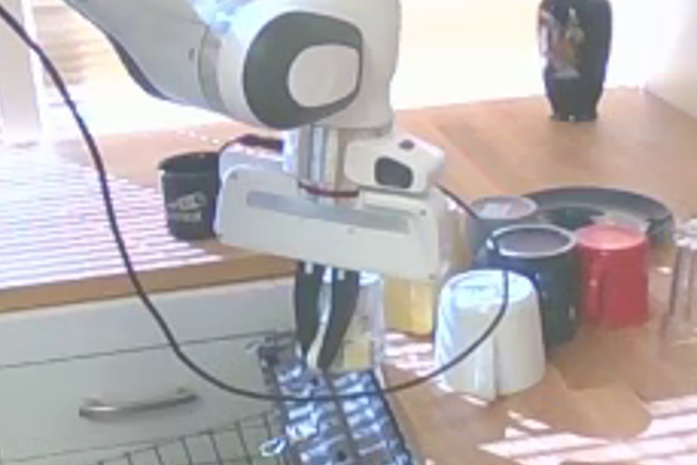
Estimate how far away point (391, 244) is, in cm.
96.3
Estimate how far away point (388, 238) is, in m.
0.96
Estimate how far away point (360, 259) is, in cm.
97.6
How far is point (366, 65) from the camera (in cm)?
90.3
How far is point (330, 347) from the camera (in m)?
1.02
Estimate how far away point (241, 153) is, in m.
1.00
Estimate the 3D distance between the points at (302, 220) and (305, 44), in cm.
19.0
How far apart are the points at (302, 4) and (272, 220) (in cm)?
20.7
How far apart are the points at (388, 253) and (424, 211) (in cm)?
5.3
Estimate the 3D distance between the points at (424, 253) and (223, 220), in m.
0.18
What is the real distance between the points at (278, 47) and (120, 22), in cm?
12.8
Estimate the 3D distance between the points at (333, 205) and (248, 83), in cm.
17.1
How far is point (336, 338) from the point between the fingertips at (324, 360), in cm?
3.3
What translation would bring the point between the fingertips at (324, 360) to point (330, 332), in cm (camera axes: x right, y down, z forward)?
0.6, -2.5, -2.4
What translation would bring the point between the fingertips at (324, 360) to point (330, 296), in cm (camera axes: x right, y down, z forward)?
0.7, -5.6, -3.6
